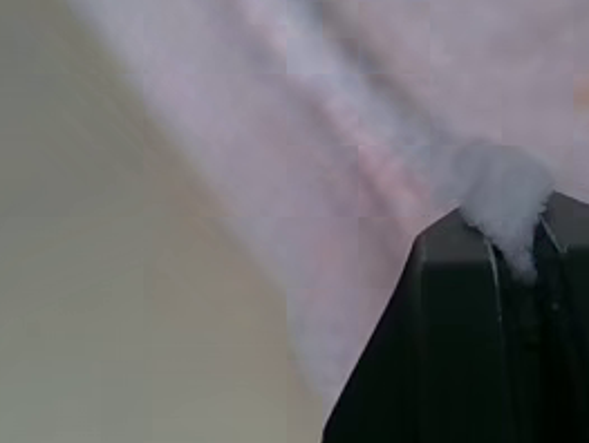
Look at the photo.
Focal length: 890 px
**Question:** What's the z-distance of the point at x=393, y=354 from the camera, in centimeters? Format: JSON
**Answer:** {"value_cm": 7.0}

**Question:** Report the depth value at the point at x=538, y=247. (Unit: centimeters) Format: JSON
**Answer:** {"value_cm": 7.8}

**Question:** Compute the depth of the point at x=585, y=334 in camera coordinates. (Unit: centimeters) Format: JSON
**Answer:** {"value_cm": 6.4}

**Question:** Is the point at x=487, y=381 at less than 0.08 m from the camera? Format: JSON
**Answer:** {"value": true}

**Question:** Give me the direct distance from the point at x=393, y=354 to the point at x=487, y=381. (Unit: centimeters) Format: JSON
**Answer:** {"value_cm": 1.0}

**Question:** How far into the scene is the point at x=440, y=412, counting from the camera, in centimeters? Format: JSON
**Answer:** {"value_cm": 6.1}

